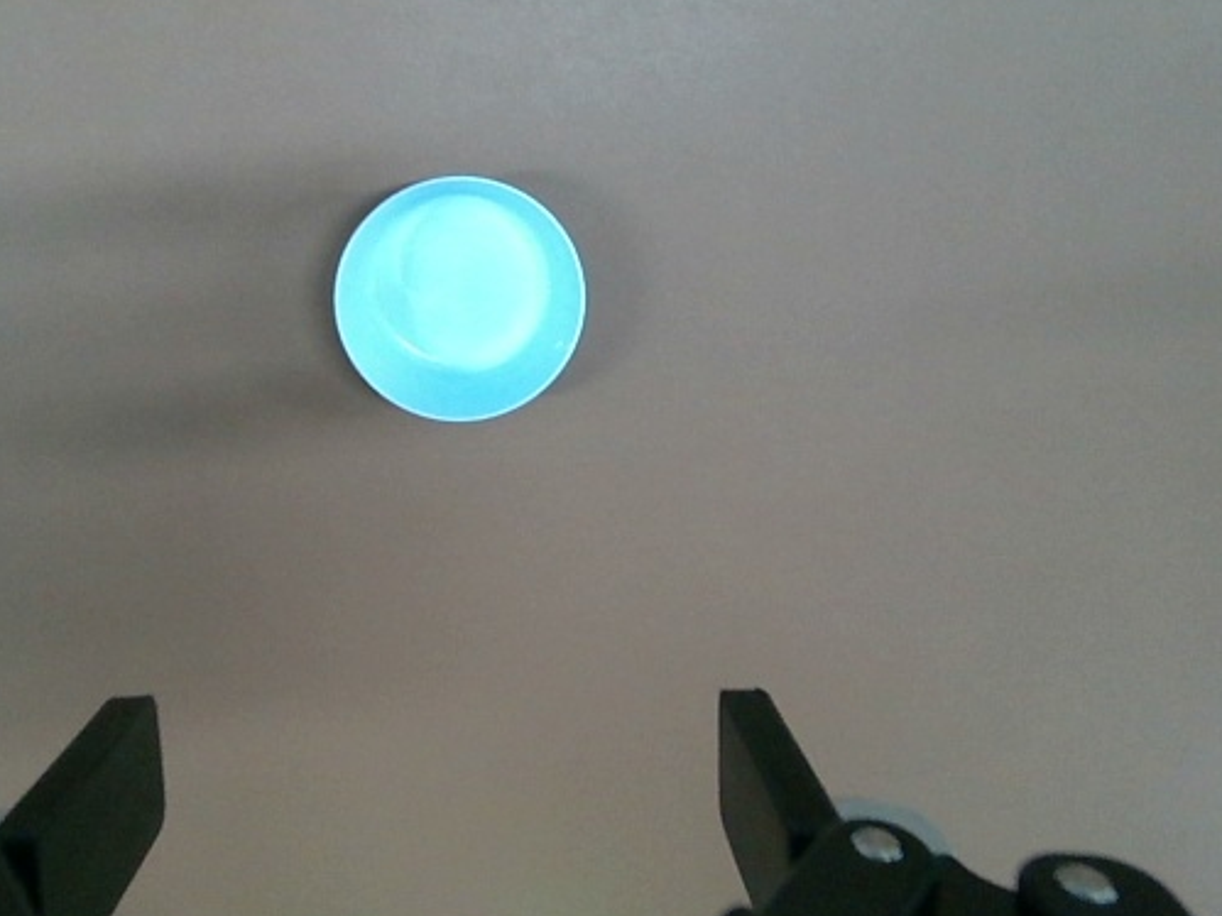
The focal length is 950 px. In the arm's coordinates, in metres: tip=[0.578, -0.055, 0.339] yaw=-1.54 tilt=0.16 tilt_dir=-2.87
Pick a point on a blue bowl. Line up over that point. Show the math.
Blue bowl: pixel (461, 280)
Spot straight below the gripper: (450, 302)
Error right in the picture ≈ 0.005 m
Error up in the picture ≈ 0.012 m
Picture right, in the arm's axes = (cos(yaw), sin(yaw)) = (cos(-1.54), sin(-1.54)) = (0.031, -1.000)
Picture up, in the arm's axes = (-sin(yaw), cos(yaw)) = (1.000, 0.031)
Move = error right · picture right + error up · picture up = 0.005 · (0.031, -1.000) + 0.012 · (1.000, 0.031) = (0.012, -0.005) m
Target = tip + move = (0.578, -0.055) + (0.012, -0.005) = (0.590, -0.060) m
Length of the move = √(0.012² + (-0.005)²) = 0.013 m
Already lined up (within 0.02 m)? 0.013 < 0.02, so yes
